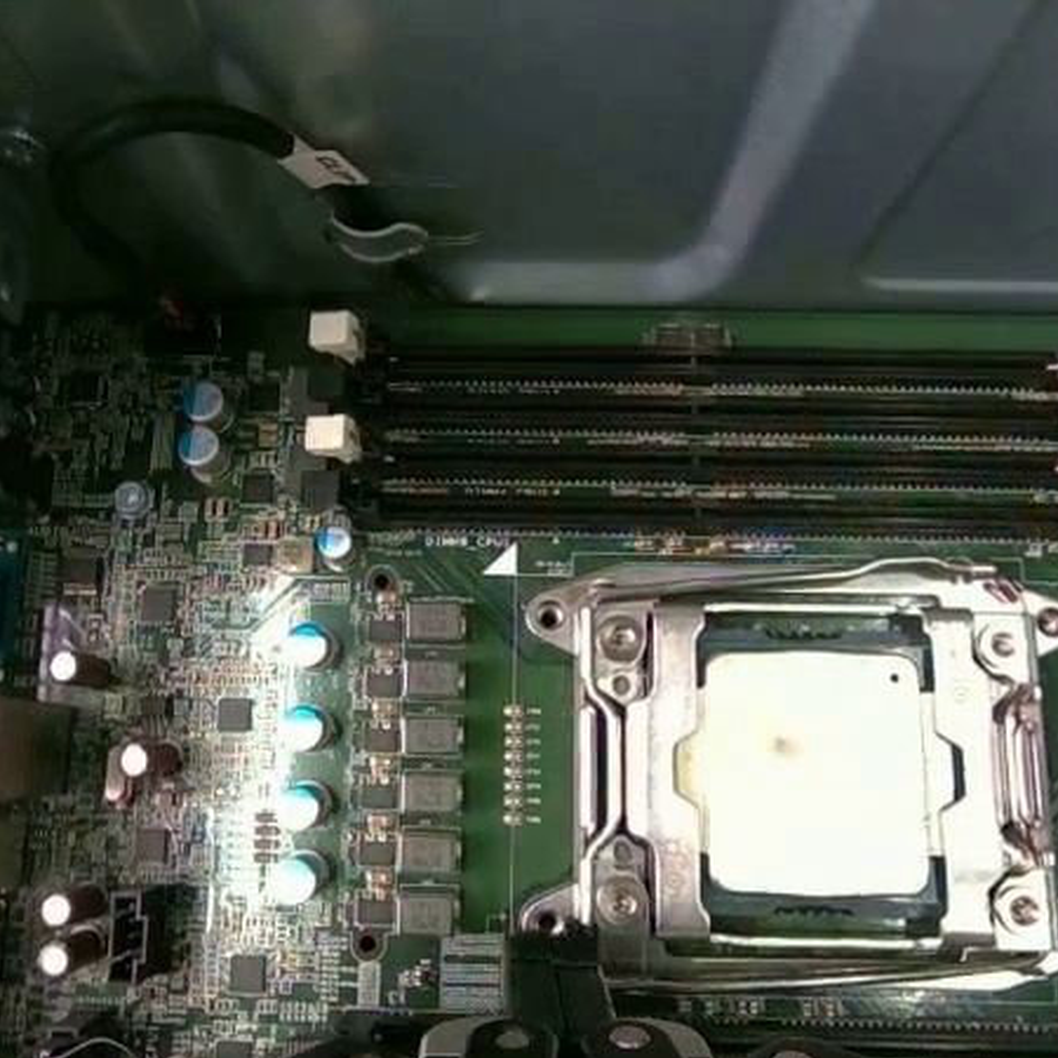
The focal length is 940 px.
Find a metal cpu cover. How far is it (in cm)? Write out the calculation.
Position in the image: (809, 765)
Edge pixels: (577, 774), (1047, 774)
Size in pixels = 1047 − 577 = 470 px
Real size ≈ 8.4 cm
Distance from the camera = focal length × real size ÷ size in pixels = 940 × 8.4 ÷ 470 = 16.8 cm
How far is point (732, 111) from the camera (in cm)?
13.7
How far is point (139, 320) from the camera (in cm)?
19.0
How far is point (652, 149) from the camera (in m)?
0.146
